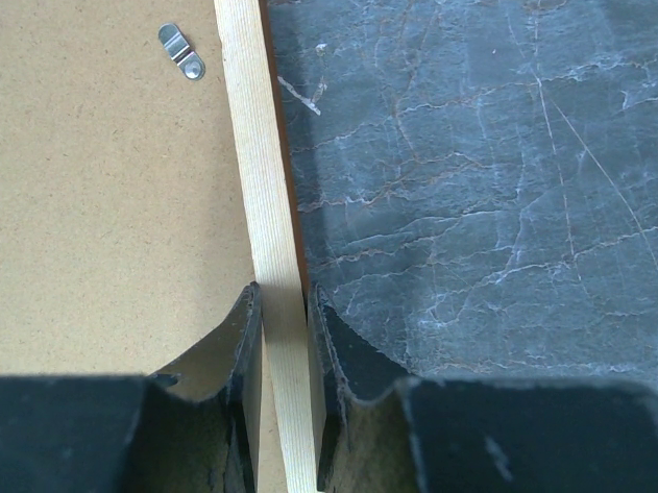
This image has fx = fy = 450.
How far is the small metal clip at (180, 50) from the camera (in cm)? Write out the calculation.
Actual size ≈ 2.3 cm
Opposite edges: (162, 26), (200, 77)
Apparent size = √((200 - 162)² + (77 - 26)²) = 64 px
Distance from the camera = focal length · actual size / apparent size = 450 · 2.3 / 64 = 16.2 cm
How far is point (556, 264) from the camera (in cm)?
15.2
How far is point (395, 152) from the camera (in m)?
0.158
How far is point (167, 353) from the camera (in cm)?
16.5
